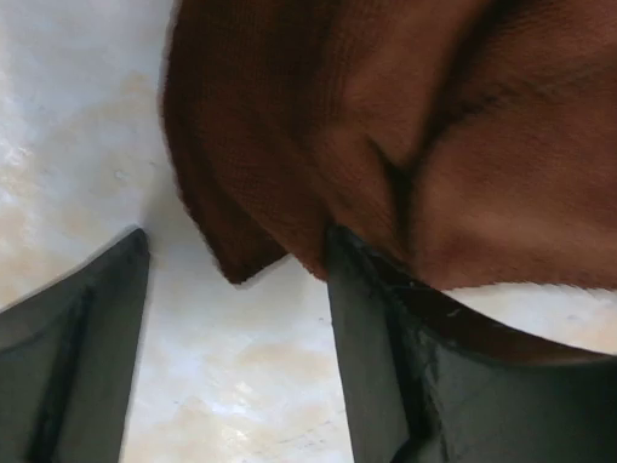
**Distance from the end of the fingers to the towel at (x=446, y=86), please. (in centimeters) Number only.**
6.9

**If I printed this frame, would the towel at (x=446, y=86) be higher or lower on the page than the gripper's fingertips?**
higher

